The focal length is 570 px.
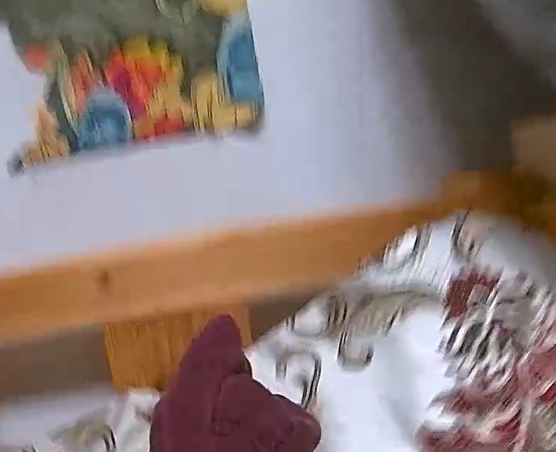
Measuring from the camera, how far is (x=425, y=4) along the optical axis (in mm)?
531

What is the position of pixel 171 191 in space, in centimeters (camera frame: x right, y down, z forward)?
(-9.2, -3.2, 49.6)

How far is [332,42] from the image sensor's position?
0.52 m

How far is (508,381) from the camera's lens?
0.869 feet

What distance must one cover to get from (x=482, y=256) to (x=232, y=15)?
0.31 m

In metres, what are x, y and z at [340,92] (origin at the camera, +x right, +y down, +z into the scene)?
(0.059, -0.125, 0.521)

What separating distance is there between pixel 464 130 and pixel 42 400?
0.47 m

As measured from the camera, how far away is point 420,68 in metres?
0.53

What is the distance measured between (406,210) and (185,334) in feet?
0.68

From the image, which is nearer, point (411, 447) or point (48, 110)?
point (411, 447)

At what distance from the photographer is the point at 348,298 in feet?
1.19

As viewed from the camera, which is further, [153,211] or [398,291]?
[153,211]

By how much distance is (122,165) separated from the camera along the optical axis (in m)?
0.49

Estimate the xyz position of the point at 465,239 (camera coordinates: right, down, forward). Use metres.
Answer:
(0.118, 0.004, 0.347)

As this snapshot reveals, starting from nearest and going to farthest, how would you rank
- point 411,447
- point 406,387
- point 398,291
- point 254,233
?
point 411,447, point 406,387, point 398,291, point 254,233

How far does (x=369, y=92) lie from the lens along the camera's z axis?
525mm

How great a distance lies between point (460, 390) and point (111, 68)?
0.39m

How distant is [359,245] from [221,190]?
13.2 cm

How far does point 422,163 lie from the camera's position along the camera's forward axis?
0.54m

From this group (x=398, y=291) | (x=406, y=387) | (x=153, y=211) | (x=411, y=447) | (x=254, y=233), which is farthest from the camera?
(x=153, y=211)

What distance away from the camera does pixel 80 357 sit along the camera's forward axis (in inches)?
17.30

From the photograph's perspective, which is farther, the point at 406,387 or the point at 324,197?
the point at 324,197

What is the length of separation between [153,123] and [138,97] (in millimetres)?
28
